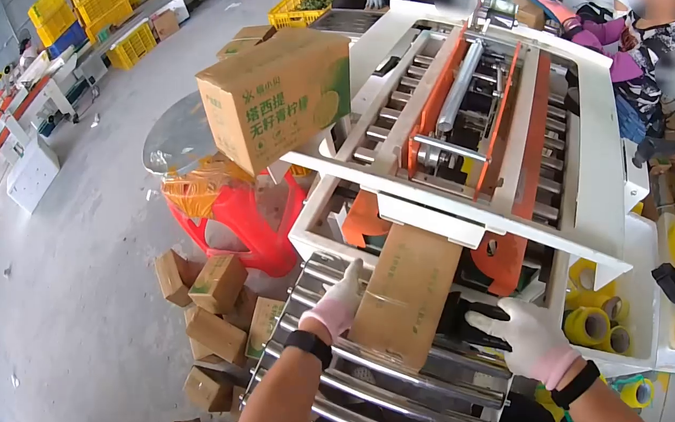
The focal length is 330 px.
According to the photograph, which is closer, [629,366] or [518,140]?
[518,140]

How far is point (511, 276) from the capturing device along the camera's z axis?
432 millimetres

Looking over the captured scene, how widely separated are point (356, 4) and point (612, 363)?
200.5 centimetres

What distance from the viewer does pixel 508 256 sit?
45.1cm

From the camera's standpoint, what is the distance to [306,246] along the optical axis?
619mm

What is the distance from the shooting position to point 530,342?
30.8 centimetres

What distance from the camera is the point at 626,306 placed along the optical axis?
28.57 inches

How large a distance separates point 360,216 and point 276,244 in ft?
1.929

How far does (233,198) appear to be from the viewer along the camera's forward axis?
35.04 inches

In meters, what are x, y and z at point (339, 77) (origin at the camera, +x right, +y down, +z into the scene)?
(-0.003, -0.182, 0.425)

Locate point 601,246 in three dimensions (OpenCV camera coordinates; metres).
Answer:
(0.327, 0.043, 0.312)

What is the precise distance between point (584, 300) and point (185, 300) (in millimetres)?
1457

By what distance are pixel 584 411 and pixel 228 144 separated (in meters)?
0.540

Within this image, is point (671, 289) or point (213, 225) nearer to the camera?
point (671, 289)

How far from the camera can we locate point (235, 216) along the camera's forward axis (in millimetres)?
948

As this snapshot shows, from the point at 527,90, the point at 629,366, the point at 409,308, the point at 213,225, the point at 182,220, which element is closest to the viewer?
the point at 409,308

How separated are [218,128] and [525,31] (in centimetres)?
65.1

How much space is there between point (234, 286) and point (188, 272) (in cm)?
31.1

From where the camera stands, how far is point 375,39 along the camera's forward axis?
2.080 ft

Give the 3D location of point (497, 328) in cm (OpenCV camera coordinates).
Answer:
(19.3, 14.7, 35.3)

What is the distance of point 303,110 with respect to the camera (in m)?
0.408

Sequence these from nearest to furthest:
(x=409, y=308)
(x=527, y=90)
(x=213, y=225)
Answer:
(x=409, y=308), (x=527, y=90), (x=213, y=225)

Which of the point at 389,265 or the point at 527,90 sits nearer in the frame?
the point at 389,265
